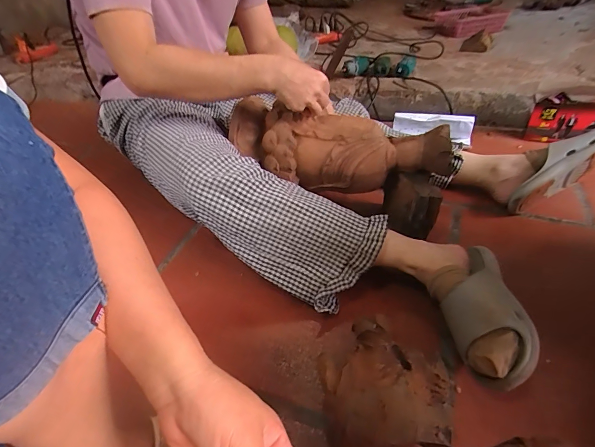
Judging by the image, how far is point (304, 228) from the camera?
53.6cm

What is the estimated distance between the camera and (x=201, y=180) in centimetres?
51.2

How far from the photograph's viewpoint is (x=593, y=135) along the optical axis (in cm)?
65.4

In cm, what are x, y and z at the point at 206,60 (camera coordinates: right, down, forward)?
(-13.9, -24.9, 53.2)

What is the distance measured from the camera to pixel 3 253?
6.49 inches

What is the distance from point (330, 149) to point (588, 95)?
710mm

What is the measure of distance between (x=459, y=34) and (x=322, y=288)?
1666 mm

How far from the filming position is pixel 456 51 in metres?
1.50

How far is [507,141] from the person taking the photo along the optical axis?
0.94 meters

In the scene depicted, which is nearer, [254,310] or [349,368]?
[349,368]

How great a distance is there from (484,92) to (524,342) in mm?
825

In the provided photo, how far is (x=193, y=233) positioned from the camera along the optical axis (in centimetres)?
73.6

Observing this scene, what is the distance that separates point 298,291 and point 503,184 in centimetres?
48.9

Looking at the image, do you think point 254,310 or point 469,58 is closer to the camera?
point 254,310

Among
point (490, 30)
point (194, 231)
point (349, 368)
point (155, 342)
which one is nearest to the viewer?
point (155, 342)

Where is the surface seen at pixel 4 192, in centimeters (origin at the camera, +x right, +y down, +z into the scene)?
(-13.5, -1.4, 16.1)

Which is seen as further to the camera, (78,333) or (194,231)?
(194,231)

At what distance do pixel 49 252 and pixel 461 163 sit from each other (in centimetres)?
75.0

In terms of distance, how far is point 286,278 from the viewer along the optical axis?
21.59 inches

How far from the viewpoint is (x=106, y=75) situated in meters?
0.72

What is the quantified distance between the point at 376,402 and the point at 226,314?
11.57 inches

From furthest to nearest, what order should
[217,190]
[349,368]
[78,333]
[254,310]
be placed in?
1. [254,310]
2. [217,190]
3. [349,368]
4. [78,333]

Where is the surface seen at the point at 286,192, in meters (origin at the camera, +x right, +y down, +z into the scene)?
(-0.017, -0.048, 0.535)
